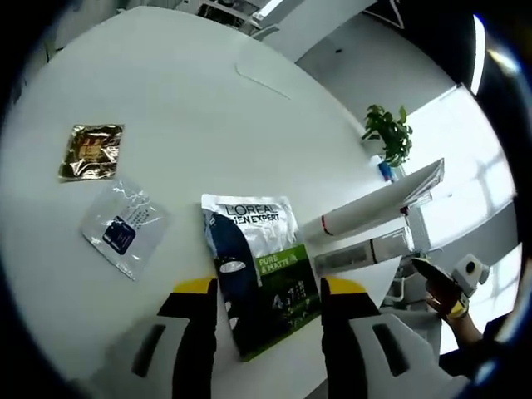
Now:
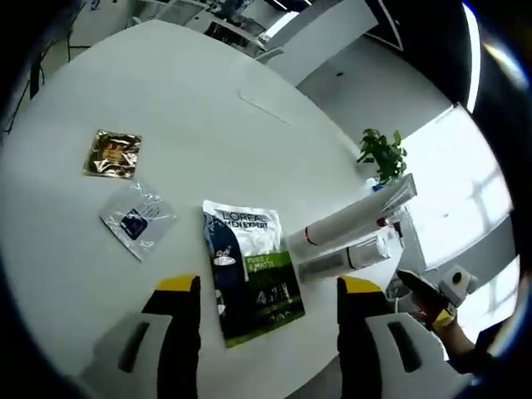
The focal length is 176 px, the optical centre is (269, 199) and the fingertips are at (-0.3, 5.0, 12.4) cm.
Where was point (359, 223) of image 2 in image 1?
[382, 212]
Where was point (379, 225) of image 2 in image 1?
[402, 213]
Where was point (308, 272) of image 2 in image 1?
[327, 266]
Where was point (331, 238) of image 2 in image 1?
[351, 228]
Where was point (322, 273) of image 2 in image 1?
[343, 268]
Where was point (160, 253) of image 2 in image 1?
[156, 266]
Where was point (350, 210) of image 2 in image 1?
[372, 199]
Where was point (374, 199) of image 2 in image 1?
[399, 187]
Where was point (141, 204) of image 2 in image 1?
[126, 208]
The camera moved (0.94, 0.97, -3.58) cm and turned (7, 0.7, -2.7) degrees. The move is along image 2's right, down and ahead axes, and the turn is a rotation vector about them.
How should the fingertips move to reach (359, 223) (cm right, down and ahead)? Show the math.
In image 1: (382, 212)
Lens distortion: too large to triangulate
Depth ≈ 19.1 cm
Right of the camera ≈ 10.9 cm
Down from the camera ≈ 2.9 cm
Offset = (right, down, depth) − fingertips = (10.9, 2.9, 19.1) − (-0.3, 5.0, 12.4) = (11.2, -2.1, 6.7) cm
Would closing now pinch that exact spot? no
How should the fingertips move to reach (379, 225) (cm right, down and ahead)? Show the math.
In image 1: (402, 213)
Lens distortion: too large to triangulate
Depth ≈ 20.9 cm
Right of the camera ≈ 15.4 cm
Down from the camera ≈ 3.7 cm
Offset = (right, down, depth) − fingertips = (15.4, 3.7, 20.9) − (-0.3, 5.0, 12.4) = (15.7, -1.3, 8.5) cm
Would closing now pinch that exact spot? no
